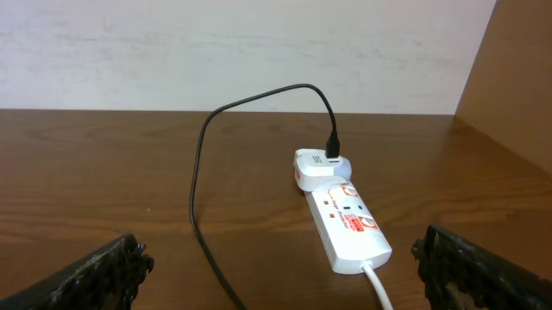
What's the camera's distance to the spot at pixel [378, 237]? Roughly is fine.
11 inches
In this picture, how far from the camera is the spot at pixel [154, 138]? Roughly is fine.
19 inches
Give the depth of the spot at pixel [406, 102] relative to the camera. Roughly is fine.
26 inches
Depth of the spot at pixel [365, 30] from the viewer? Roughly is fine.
22 inches
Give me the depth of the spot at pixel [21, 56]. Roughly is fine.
21 inches
